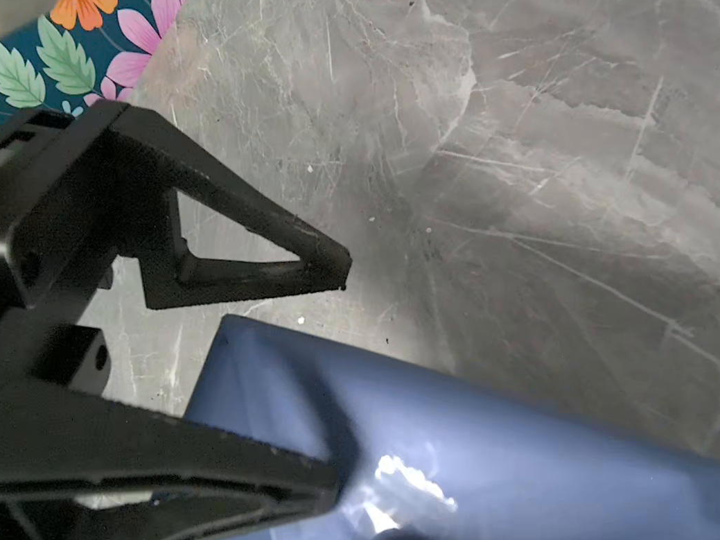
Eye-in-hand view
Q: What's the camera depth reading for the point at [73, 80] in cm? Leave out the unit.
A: 53.9
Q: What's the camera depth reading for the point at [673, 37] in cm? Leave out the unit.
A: 24.0
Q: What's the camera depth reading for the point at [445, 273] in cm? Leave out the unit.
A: 25.4
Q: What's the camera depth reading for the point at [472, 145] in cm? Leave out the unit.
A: 27.4
